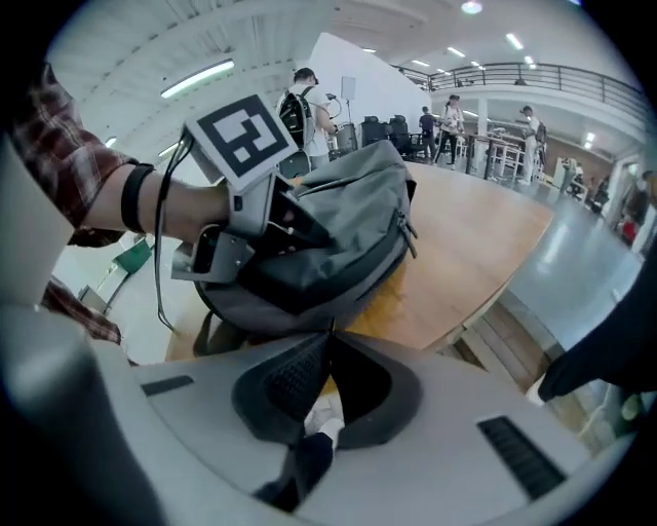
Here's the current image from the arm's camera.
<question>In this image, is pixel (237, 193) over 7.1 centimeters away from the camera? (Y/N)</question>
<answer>Y</answer>
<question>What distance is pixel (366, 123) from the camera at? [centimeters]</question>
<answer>270.2 centimeters</answer>
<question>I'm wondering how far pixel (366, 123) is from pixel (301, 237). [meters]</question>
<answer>3.891 meters</answer>
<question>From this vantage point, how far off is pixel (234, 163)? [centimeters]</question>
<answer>9.5 centimeters</answer>
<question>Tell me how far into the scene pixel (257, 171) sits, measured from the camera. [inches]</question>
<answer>4.1 inches</answer>
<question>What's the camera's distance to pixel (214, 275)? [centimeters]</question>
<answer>12.2 centimeters</answer>
